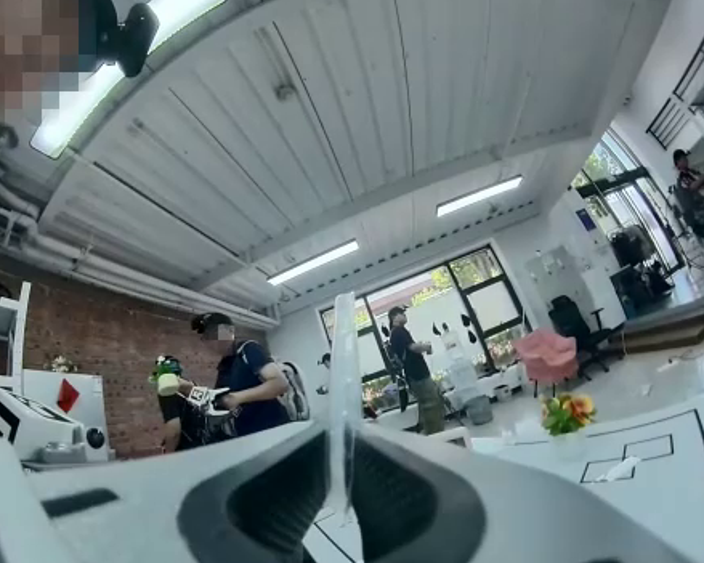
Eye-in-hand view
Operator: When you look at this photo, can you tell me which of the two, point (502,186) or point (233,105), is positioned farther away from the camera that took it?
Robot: point (502,186)
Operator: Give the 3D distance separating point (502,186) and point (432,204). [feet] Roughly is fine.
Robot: 3 feet
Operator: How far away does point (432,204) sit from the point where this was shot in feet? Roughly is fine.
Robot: 10 feet
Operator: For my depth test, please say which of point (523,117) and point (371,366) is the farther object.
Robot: point (371,366)
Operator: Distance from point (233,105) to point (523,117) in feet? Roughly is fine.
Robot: 9 feet
